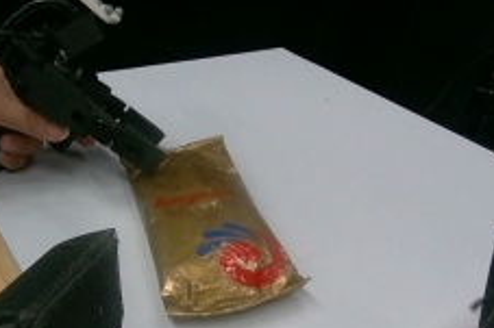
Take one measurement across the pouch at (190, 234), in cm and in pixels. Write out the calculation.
Real size ≈ 8.5 cm
Opposite edges: (150, 248), (258, 213)
Size in pixels = √((258 − 150)² + (248 − 213)²) = 114 px
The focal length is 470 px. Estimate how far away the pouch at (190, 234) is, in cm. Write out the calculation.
Distance = focal length × real size ÷ size in pixels = 470 × 8.5 ÷ 114 = 35.0 cm
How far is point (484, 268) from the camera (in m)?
0.372
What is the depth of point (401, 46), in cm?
159.7
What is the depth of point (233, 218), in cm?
34.6
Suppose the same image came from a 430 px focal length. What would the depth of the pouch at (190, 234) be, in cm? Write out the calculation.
Distance = focal length × real size ÷ size in pixels = 430 × 8.5 ÷ 114 = 32.1 cm
